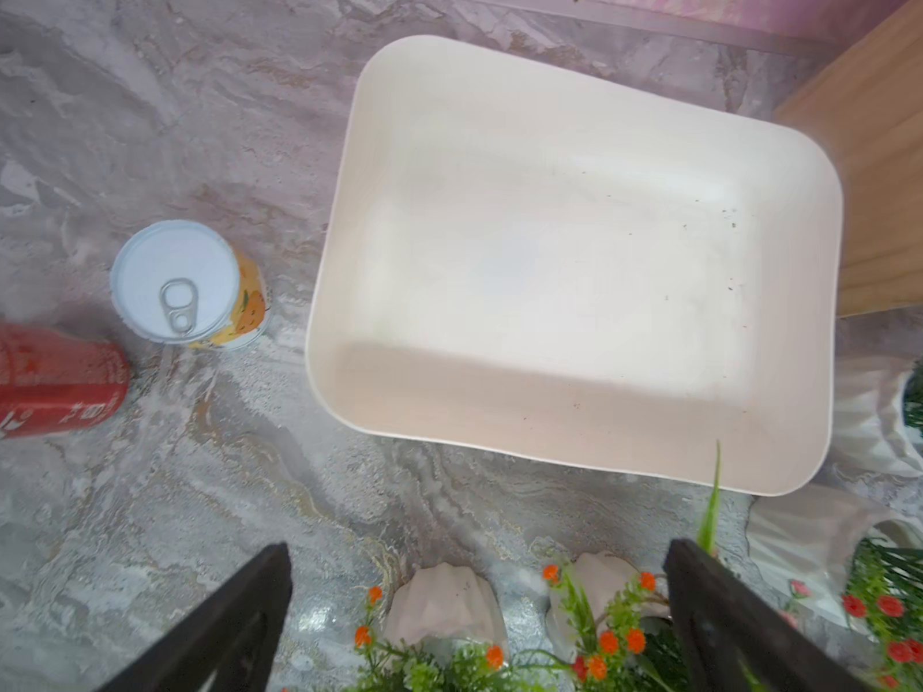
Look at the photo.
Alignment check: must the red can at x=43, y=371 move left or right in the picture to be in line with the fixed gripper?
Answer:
right
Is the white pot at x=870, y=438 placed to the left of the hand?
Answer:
no
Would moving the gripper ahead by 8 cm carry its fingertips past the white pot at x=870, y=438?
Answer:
no
